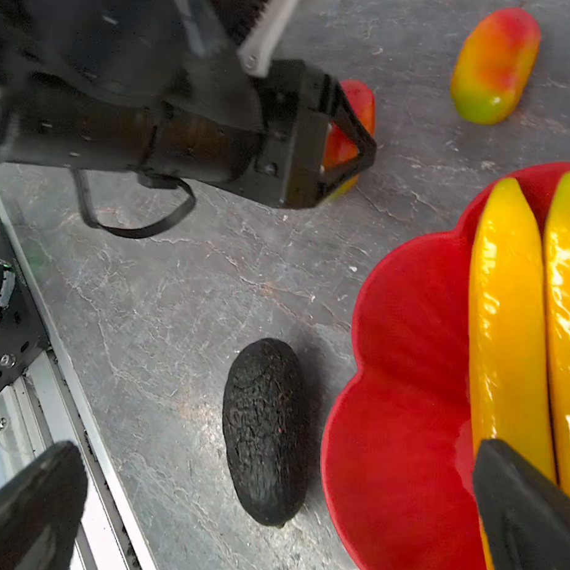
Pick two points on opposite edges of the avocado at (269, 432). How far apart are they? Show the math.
Real span ≈ 5.0 cm
Opposite edges: (223, 432), (311, 432)
Span in pixels = 311 - 223 = 88 px
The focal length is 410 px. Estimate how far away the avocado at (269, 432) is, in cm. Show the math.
Distance from the camera = focal length × real span / span in pixels = 410 × 5.0 / 88 = 23.3 cm
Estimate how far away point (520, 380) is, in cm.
19.6
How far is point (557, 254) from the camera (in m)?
0.195
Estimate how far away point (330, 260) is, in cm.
30.3
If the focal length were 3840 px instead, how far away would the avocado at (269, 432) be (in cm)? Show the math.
Distance from the camera = focal length × real span / span in pixels = 3840 × 5.0 / 88 = 218.2 cm
